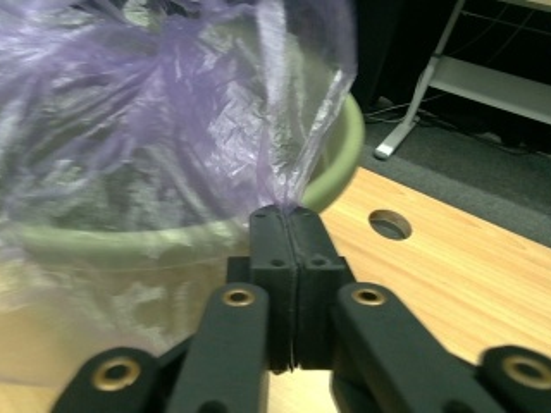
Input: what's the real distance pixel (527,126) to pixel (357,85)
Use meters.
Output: about 0.879 meters
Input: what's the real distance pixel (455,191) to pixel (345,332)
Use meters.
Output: about 1.744 meters
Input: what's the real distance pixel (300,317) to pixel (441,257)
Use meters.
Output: about 0.375 meters
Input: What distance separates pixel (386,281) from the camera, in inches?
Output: about 14.7 inches
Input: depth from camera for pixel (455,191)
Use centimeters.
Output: about 164.0 centimeters
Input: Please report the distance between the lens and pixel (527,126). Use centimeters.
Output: about 192.8 centimeters
